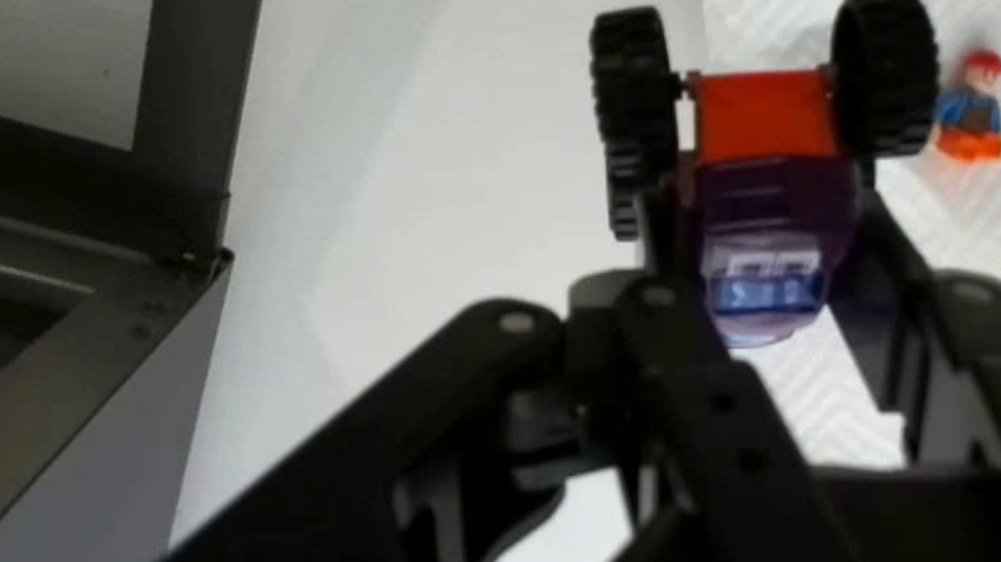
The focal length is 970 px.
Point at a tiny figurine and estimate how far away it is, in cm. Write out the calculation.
Pixel: (969, 110)
Edge pixels: (969, 161), (971, 53)
Apparent span = √((971 - 969)² + (161 - 53)²) = 108 px
Physical span ≈ 3.5 cm
Depth = focal length × physical span / apparent span = 970 × 3.5 / 108 = 31.4 cm
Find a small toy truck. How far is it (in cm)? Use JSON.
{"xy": [758, 191], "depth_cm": 14.9}
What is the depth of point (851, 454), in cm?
33.2
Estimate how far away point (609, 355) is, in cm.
12.2
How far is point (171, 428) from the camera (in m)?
0.278
